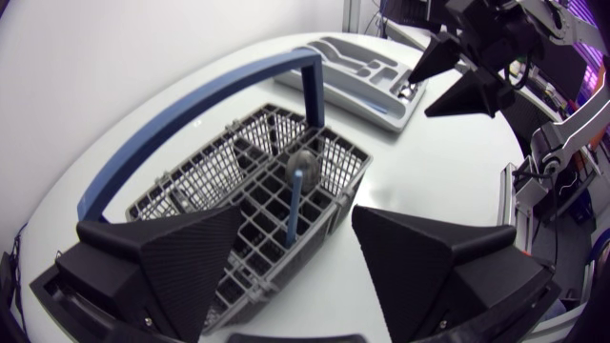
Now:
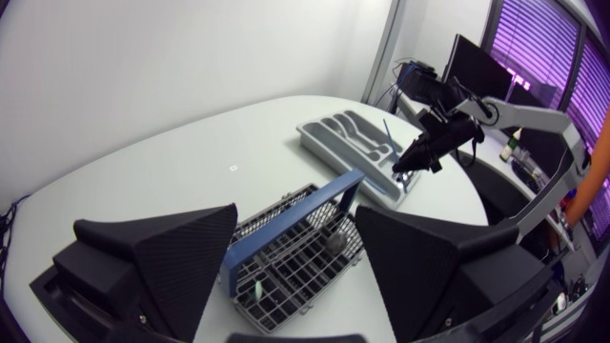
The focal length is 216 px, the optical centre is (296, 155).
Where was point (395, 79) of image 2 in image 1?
[376, 8]
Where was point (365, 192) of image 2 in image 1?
[358, 114]
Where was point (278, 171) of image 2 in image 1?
hidden
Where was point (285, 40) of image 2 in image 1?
out of view
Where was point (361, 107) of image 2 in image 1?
[343, 34]
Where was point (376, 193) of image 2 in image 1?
[376, 113]
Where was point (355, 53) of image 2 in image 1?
out of view
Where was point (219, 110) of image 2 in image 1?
[184, 74]
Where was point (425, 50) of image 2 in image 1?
out of view
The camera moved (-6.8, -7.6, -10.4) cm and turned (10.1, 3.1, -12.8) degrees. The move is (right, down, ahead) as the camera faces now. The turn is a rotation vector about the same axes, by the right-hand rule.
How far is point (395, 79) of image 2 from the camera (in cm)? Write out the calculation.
Same point in image 1: (376, 8)
Lens distortion: too large to triangulate
Estimated depth ≈ 145.9 cm
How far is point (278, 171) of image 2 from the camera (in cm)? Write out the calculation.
Same point in image 1: hidden, so can't triangulate
Estimated depth ≈ 55.5 cm
